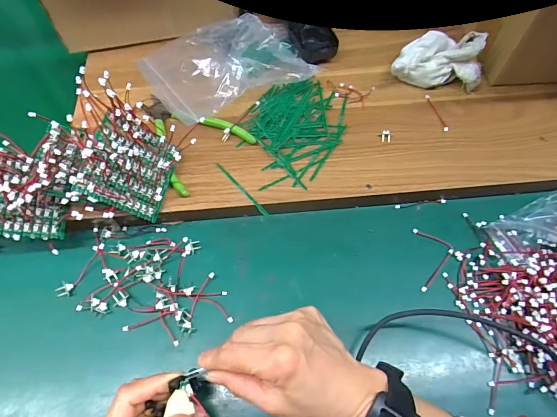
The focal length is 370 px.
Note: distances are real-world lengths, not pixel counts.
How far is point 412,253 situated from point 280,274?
0.14 meters

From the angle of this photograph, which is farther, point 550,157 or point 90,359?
point 550,157

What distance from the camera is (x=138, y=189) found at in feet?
1.21

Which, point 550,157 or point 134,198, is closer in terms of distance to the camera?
point 134,198

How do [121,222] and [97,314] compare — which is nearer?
[97,314]

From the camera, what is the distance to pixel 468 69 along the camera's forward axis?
43.5cm

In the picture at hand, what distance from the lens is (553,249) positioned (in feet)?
1.24

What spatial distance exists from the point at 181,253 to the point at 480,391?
12.29 inches

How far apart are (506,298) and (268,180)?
26.4 centimetres

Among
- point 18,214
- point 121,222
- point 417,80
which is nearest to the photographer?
point 18,214

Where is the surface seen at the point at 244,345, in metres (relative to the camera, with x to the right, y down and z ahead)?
(-0.024, 0.097, 0.260)

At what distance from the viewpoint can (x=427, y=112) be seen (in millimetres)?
443

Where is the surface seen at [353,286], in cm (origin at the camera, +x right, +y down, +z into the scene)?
(7.6, 8.0, 37.3)

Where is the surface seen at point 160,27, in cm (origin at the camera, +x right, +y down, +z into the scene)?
(-16.0, -24.5, 49.9)

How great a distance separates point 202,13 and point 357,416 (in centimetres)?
50.4

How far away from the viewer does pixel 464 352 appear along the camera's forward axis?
34.8 cm

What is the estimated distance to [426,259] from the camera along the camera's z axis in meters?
0.39

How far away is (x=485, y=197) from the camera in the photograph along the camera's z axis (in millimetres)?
415

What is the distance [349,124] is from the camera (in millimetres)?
436

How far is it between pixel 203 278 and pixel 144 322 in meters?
0.07

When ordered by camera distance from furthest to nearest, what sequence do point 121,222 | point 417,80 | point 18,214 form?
point 417,80 > point 121,222 > point 18,214

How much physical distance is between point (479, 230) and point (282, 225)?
213 millimetres

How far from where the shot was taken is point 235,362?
256 mm
